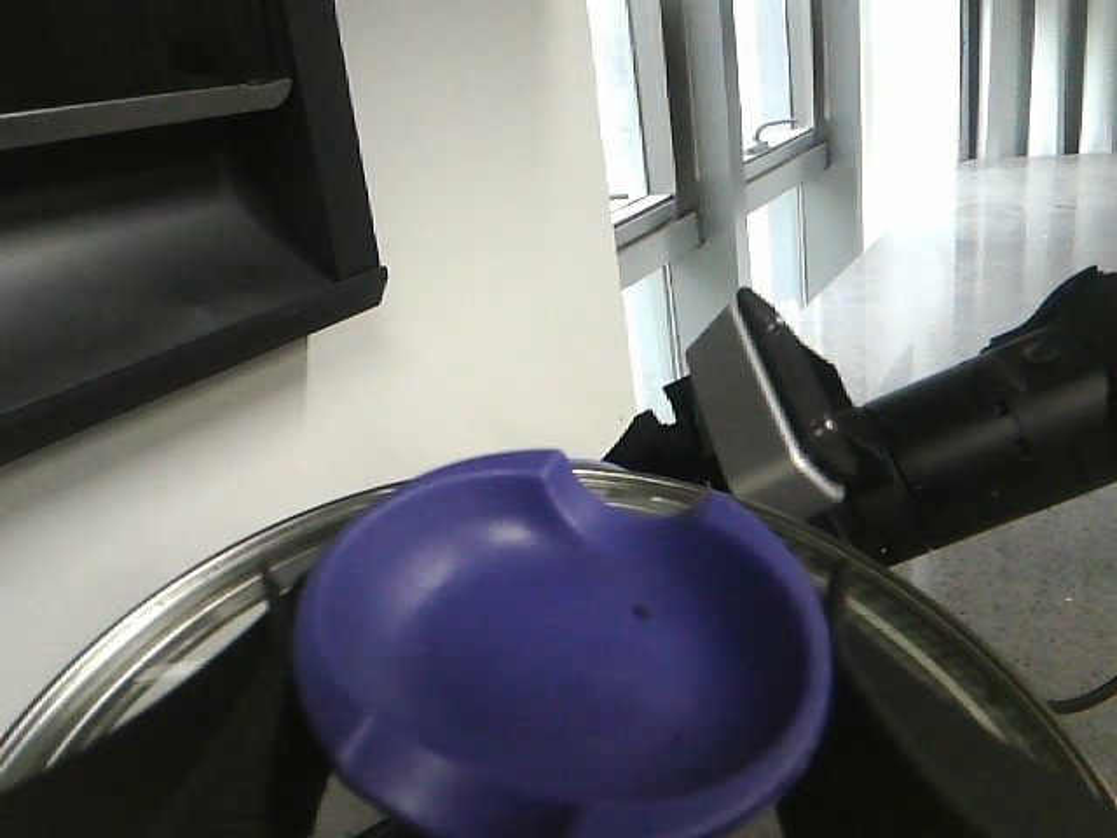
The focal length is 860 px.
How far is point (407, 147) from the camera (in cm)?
58.9
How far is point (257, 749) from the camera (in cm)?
8.1
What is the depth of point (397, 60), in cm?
57.0
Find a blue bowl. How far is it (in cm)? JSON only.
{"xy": [533, 659], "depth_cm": 10.8}
